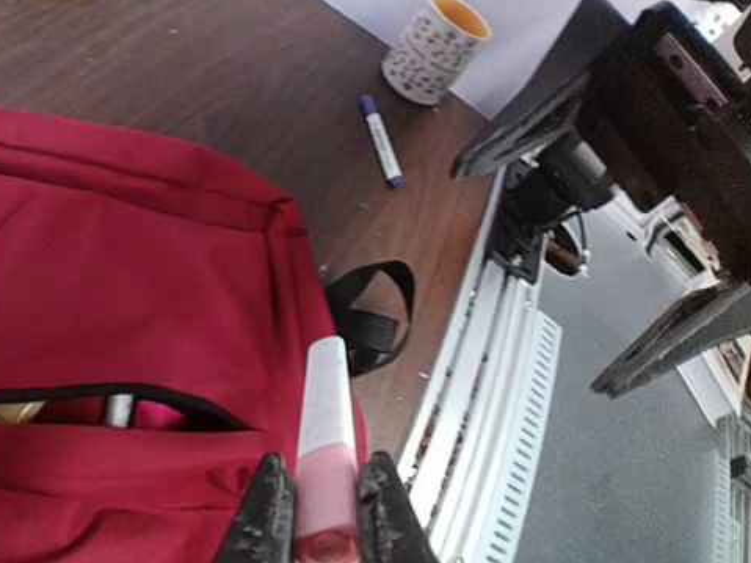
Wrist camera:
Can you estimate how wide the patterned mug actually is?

The patterned mug: about 8.3 centimetres.

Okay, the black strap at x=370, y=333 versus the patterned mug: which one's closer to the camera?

The nearer one is the black strap.

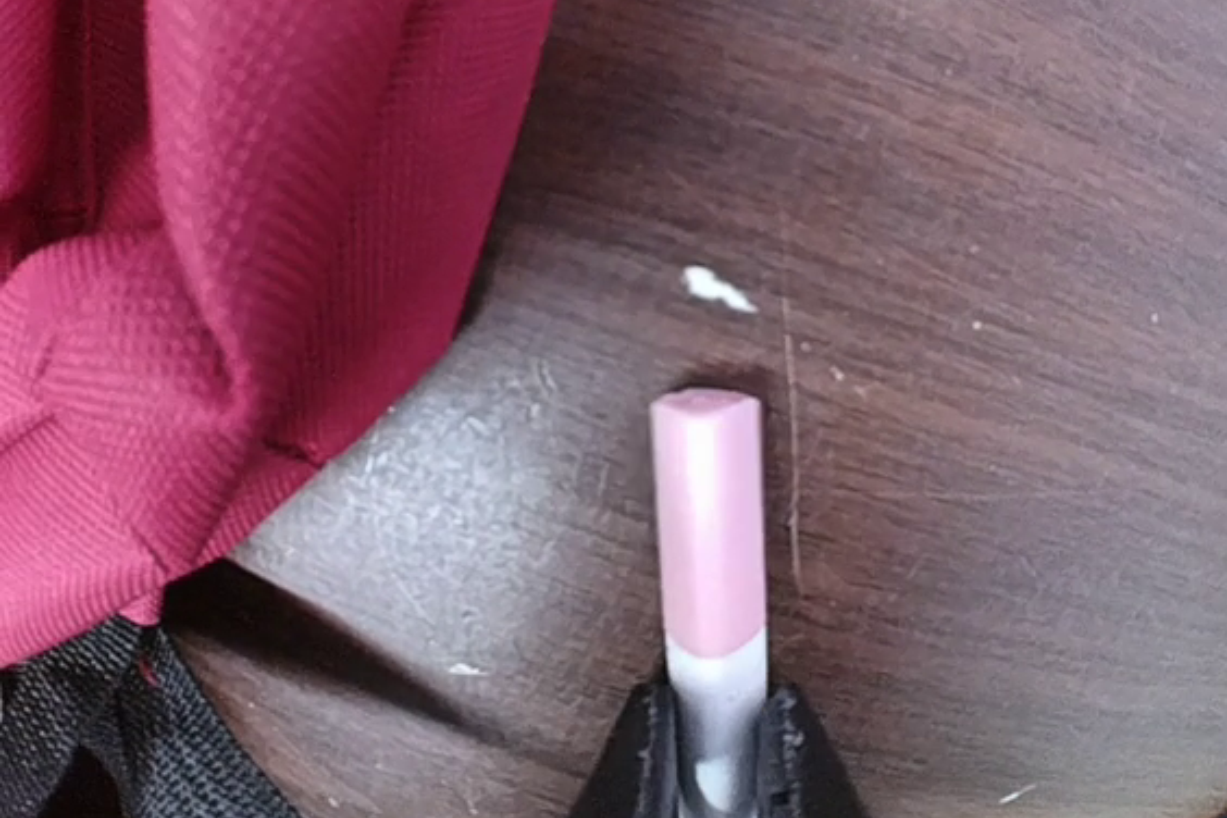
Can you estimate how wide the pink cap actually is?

The pink cap: about 1.2 centimetres.

